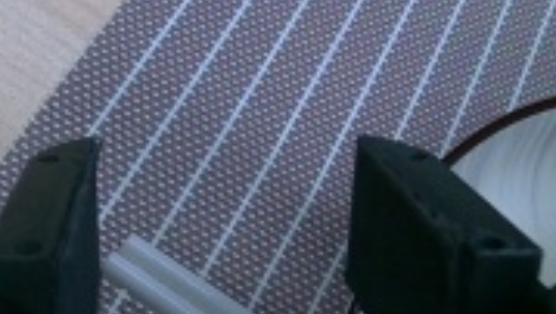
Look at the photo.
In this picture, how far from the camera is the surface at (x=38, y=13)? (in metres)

Roughly 0.152 m.

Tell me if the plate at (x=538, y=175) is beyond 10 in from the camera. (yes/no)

No.

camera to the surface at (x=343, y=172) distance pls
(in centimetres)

Roughly 17.1 cm.

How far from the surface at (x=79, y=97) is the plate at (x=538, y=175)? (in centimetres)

Roughly 10.7 cm.

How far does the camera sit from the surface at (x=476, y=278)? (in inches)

Roughly 2.9 in.

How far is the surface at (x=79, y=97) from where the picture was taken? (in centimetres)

Roughly 14.9 cm.

